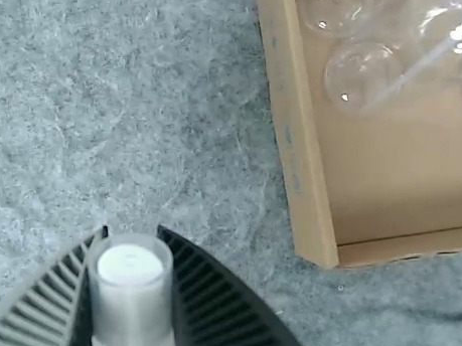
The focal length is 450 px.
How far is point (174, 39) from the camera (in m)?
0.282
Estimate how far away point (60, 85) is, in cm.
28.2
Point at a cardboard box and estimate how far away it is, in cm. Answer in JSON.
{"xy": [389, 188], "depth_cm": 25.9}
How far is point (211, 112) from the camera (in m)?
0.274
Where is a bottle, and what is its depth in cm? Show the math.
Position in the image: (424, 42)
Opposite edges: (393, 3), (455, 82)
Apparent size = √((455 − 393)² + (82 − 3)²) = 100 px
Actual size ≈ 5.9 cm
Distance = focal length × actual size ÷ apparent size = 450 × 5.9 ÷ 100 = 26.6 cm
